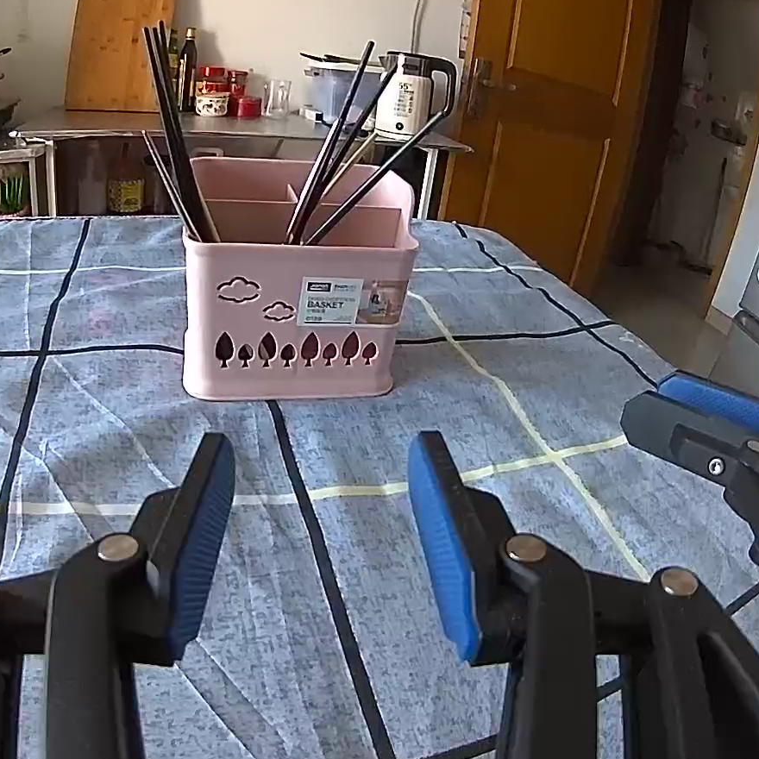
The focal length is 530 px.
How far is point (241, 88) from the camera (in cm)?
155.6
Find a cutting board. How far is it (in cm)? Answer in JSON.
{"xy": [108, 60], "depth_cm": 137.1}
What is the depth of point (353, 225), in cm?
35.6
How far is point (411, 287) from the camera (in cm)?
53.4
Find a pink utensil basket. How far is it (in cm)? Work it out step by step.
Location: (280, 321)
Opposite edges: (186, 278), (408, 279)
Apparent size = sqrt((408 - 186)^2 + (279 - 278)^2) = 222 px
Real size ≈ 13.8 cm
Depth = focal length * real size / apparent size = 530 * 13.8 / 222 = 32.9 cm
